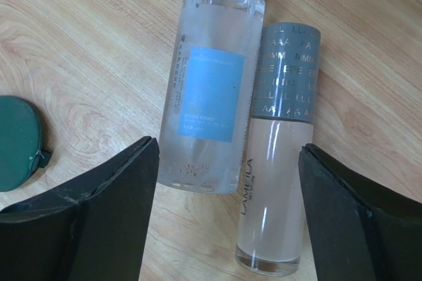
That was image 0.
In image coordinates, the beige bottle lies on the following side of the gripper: right.
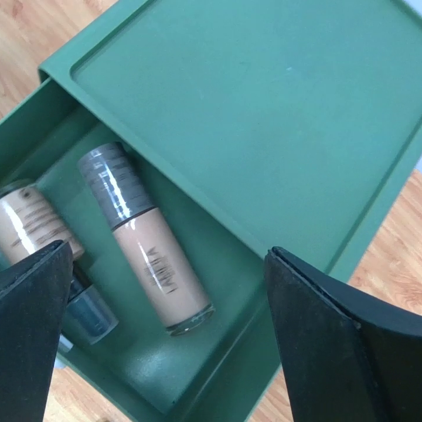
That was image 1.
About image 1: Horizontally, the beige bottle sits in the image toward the left.
